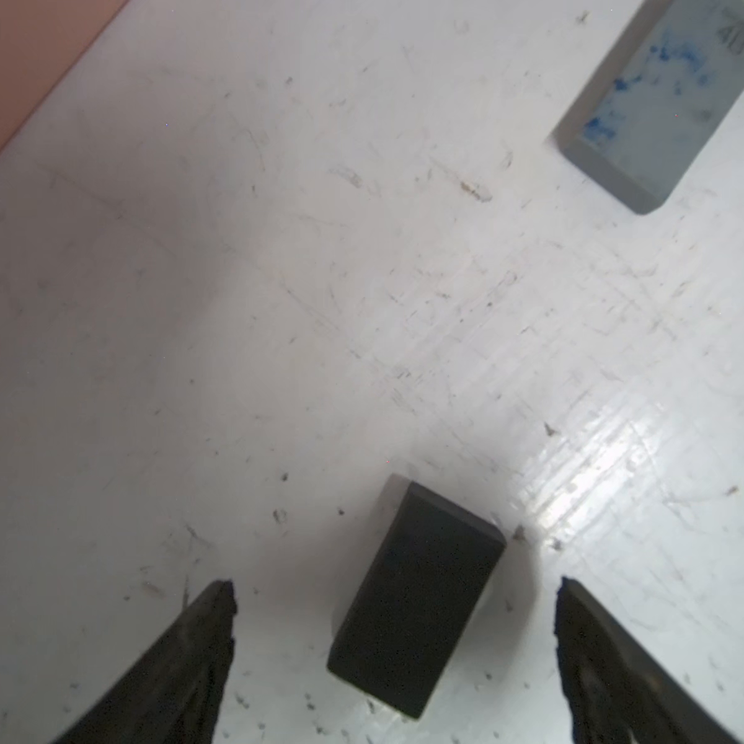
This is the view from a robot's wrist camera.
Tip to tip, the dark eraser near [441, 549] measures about 4.6 cm.
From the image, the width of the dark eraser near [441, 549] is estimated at 2.5 cm.
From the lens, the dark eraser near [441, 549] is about 9.7 cm away.
